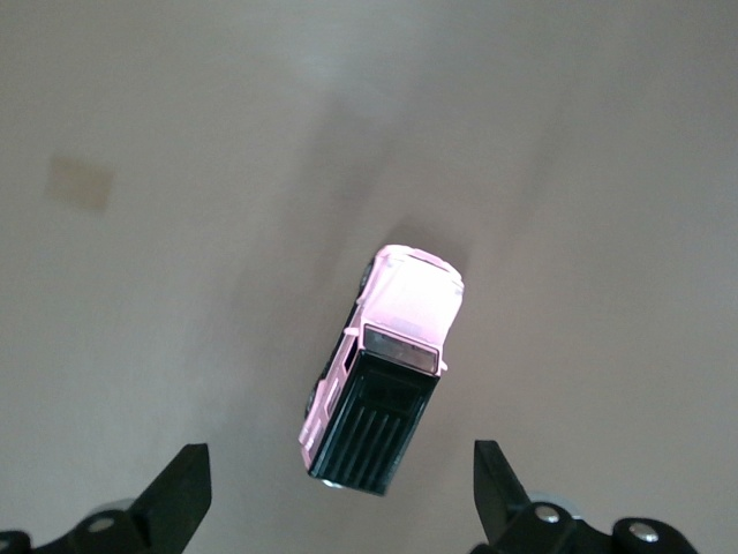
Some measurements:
**Question:** If you stretched a string from the jeep at (386, 368) straight to the point at (460, 316), how long would it be? Roughly is fine.
**Answer:** 0.07 m

**Question:** is the point at (631, 438) behind the point at (301, 298) depth-wise
a: No
b: Yes
**Answer:** b

**Question:** How far from the point at (334, 334) is the point at (301, 298)?
a: 0.06 m
b: 0.03 m
**Answer:** b

**Question:** For this image, determine the depth of the jeep at (386, 368).
a: 0.14 m
b: 0.09 m
c: 0.22 m
**Answer:** c

**Question:** Guess how far the point at (77, 423) is from the lens.
a: 0.52 m
b: 0.74 m
c: 0.36 m
d: 0.25 m
**Answer:** d

**Question:** the depth at the point at (343, 525)?
a: 1.18 m
b: 0.29 m
c: 2.40 m
d: 0.58 m
**Answer:** b

